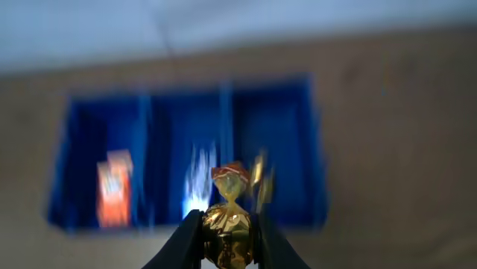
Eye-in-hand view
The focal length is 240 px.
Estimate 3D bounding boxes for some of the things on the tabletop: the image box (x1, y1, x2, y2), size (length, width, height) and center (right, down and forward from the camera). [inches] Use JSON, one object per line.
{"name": "blue compartment tray", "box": [48, 77, 327, 231], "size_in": [11.3, 6.2, 3.5], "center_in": [-2.1, 1.2, 12.0]}

